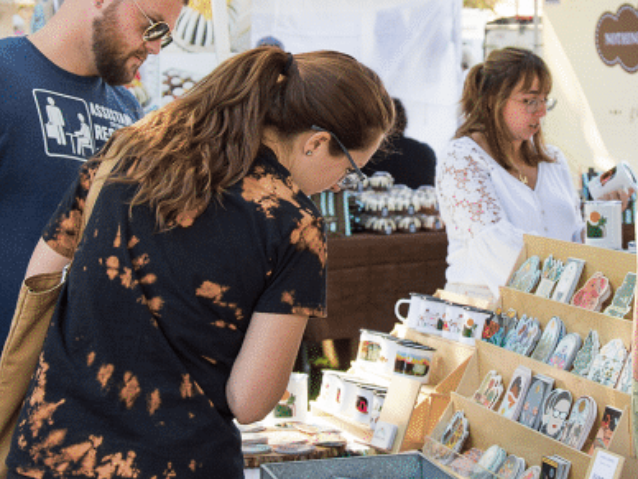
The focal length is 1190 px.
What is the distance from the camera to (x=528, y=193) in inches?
167

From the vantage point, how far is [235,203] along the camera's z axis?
1.84m

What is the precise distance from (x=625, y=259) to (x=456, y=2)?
23.8ft

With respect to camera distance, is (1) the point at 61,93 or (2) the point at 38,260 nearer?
(2) the point at 38,260

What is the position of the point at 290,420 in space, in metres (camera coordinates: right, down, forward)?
(-0.07, 0.48, 3.28)

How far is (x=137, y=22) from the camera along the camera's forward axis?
2.57 metres

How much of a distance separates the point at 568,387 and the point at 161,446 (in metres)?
0.97

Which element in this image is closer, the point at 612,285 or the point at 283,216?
the point at 283,216

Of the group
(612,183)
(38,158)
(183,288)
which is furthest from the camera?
(612,183)

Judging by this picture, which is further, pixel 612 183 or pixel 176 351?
pixel 612 183

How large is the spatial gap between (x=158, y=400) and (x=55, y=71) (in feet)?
3.22

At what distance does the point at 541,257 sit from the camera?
10.1 feet

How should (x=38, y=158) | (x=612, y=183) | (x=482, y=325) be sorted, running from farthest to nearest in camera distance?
1. (x=612, y=183)
2. (x=482, y=325)
3. (x=38, y=158)

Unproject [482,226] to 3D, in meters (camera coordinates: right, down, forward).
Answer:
(0.57, -0.05, 4.13)

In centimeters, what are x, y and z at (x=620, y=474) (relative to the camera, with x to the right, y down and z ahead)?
(55, 42, 214)

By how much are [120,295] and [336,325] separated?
176 inches

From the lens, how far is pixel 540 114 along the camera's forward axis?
4205 mm

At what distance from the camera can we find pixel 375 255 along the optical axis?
619cm

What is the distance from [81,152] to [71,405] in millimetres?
805

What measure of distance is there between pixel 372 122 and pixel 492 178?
224cm

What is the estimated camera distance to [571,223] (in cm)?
435

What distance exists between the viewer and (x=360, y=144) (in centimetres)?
204

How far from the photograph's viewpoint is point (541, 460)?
2.43 metres
